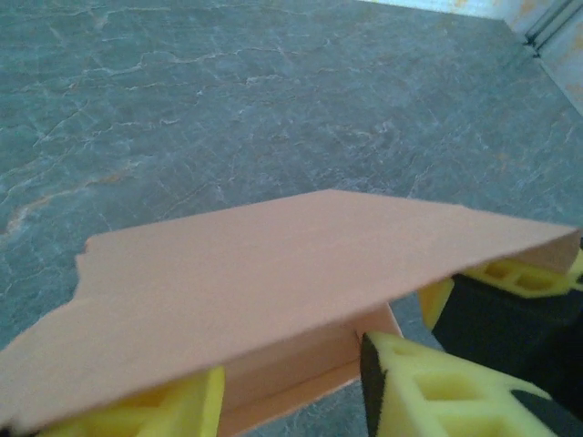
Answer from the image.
measured depth of point x=466, y=421	6 cm
measured distance point x=329, y=145 to point x=508, y=119	27 cm
point x=446, y=151 z distance from camera	37 cm
camera range to point x=117, y=161	25 cm
